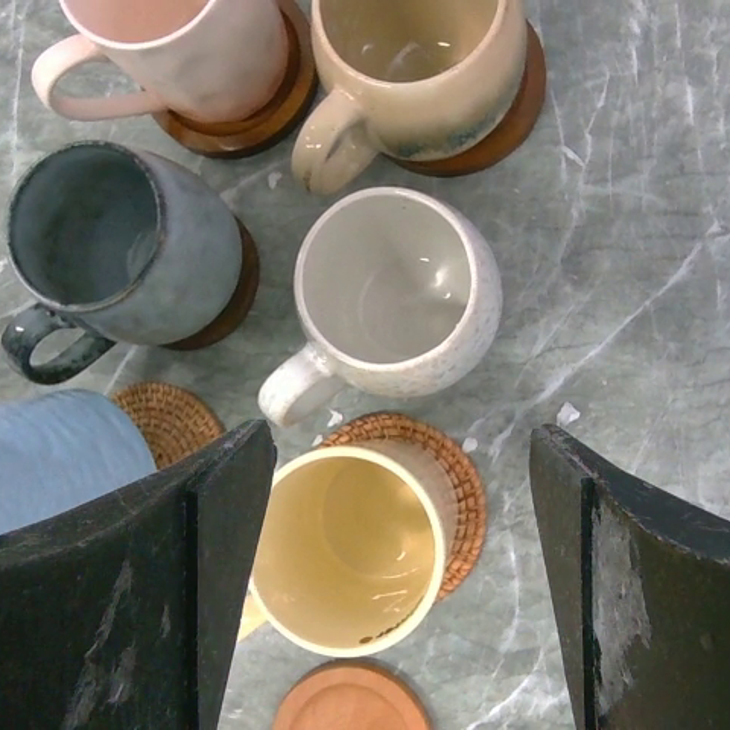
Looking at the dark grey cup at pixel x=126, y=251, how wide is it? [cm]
9.9 cm
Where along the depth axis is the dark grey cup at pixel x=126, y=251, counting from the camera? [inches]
13.5 in
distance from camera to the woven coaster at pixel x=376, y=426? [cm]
33.2 cm
